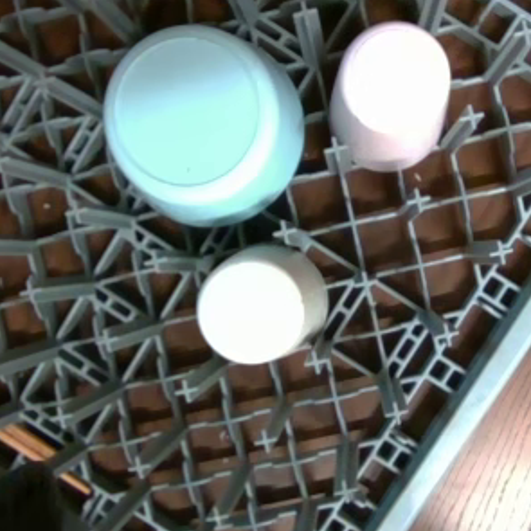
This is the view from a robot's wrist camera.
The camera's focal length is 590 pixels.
(1) From this photo, how wide is the light-blue bowl (centimeters)? Digits only.
Solution: 11.2
